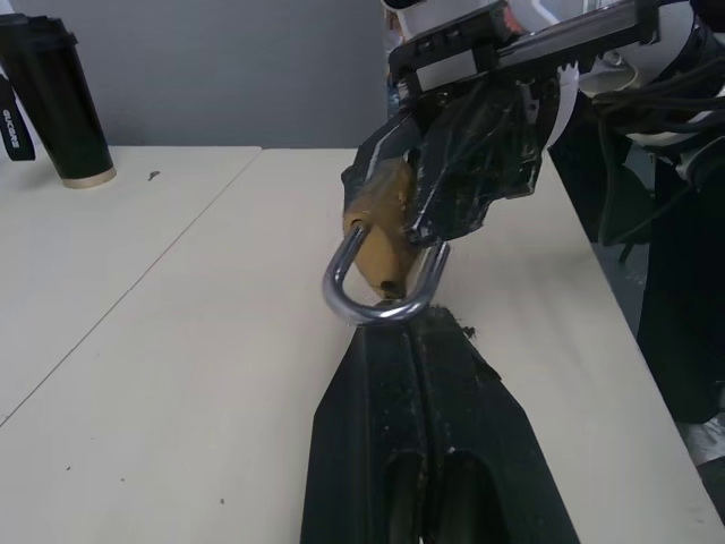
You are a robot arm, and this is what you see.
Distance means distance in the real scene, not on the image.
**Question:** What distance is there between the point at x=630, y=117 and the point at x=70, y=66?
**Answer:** Somewhere around 58.6 centimetres.

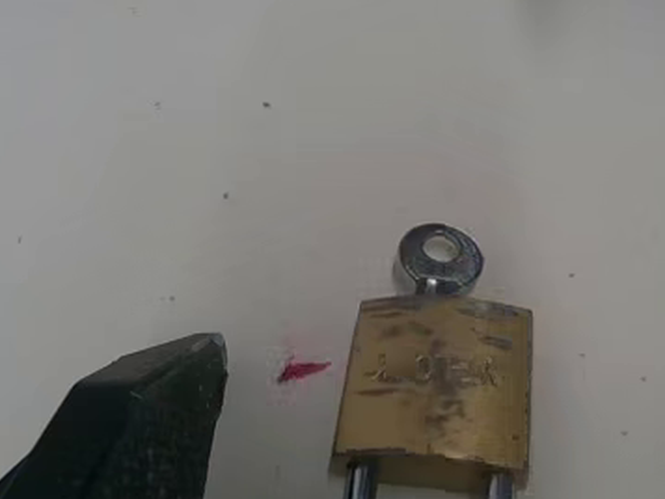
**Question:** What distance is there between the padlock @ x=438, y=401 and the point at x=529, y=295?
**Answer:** Somewhere around 2.9 centimetres.

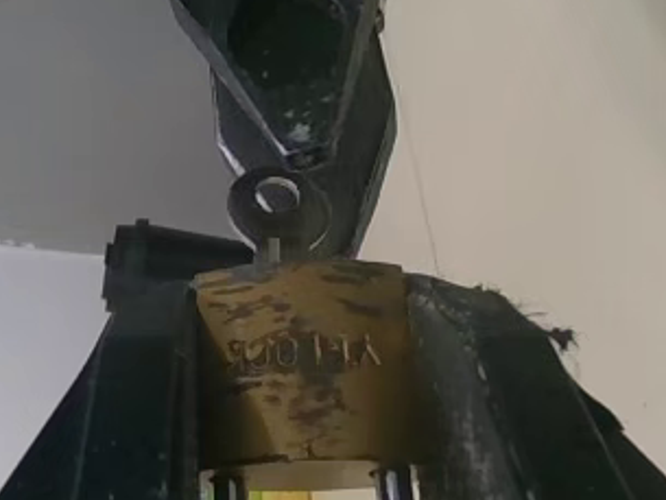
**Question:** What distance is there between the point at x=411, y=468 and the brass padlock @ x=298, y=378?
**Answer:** Somewhere around 1.6 centimetres.

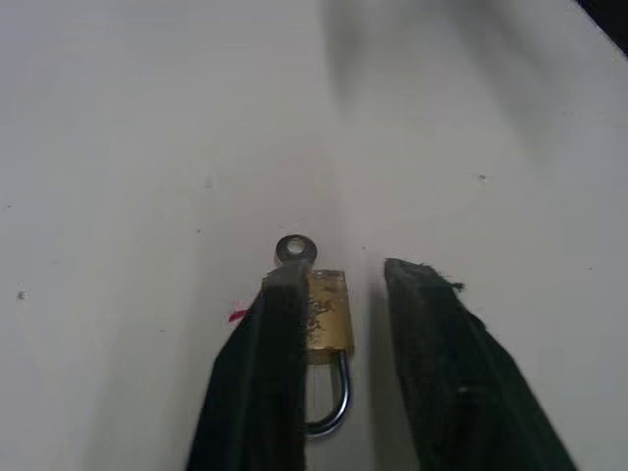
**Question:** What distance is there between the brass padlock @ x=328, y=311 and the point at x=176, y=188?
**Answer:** Somewhere around 7.9 centimetres.

